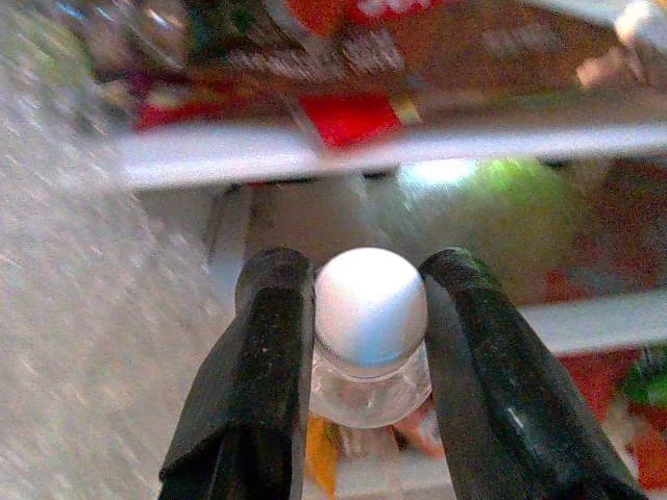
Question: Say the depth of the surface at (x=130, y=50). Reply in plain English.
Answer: About 14 centimeters.

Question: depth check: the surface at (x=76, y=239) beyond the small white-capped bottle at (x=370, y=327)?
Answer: Yep.

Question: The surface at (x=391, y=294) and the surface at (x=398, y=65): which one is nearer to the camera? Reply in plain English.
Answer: the surface at (x=391, y=294)

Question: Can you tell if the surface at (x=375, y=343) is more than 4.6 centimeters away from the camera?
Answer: Yep.

